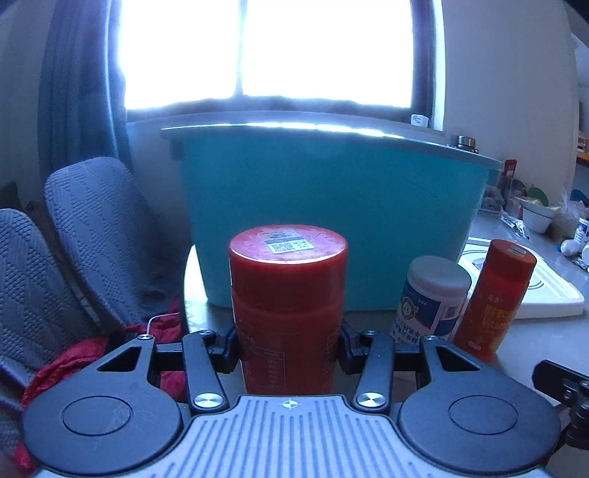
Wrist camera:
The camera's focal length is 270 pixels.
Can you see a teal bin? Answer yes or no.
Answer: Yes.
Would you say pixel (483, 153) is behind pixel (76, 167), depth-wise, from the camera's view? Answer yes or no.
Answer: Yes.
How much depth separates the wide red canister at pixel (287, 294) from pixel (221, 318) in inches? Leave out the unit.
Answer: 6
Give a pixel on the blue label, and its distance along the optical axis in inches.
Answer: (430, 298), 6in
Measure pixel (181, 152) to pixel (361, 137), straight line. Give it in inches. Leave out the unit.
Answer: 5
